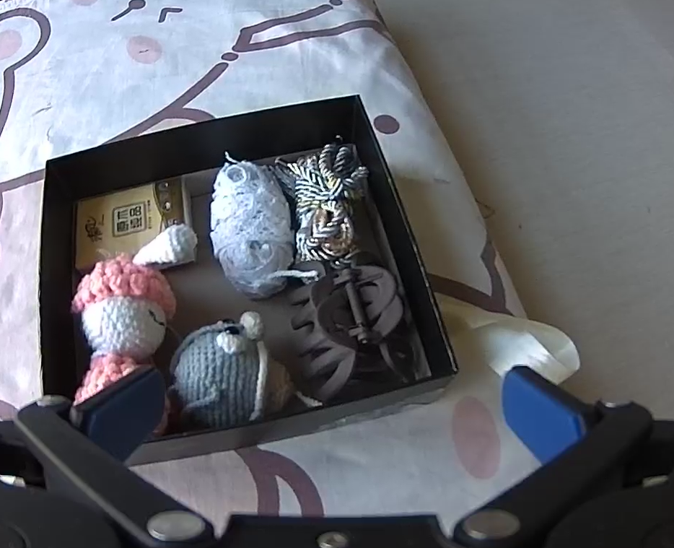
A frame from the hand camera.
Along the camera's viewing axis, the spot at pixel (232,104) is 39.6cm out.
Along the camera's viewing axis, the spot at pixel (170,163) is 32.1cm out.
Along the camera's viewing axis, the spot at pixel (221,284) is 32.4cm out.
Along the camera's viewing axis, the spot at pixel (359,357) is 26.7cm out.
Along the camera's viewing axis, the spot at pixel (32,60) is 43.0cm out.
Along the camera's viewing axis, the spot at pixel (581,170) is 59.1cm out.
